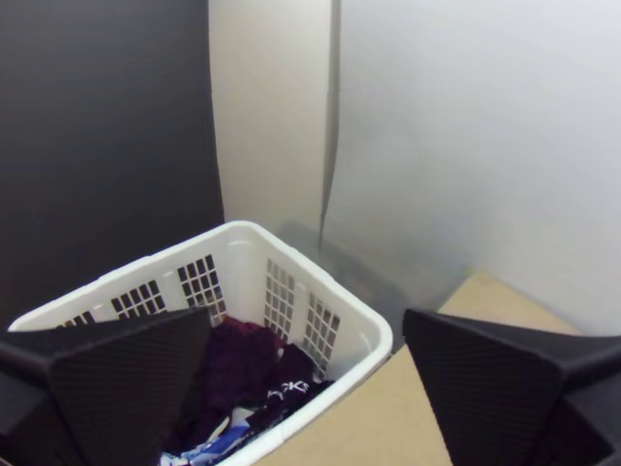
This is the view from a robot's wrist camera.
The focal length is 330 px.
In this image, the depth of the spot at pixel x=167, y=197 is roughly 108.3cm.
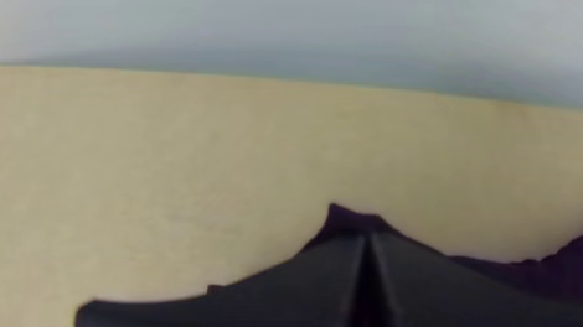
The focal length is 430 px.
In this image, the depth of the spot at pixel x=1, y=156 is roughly 32.4cm.
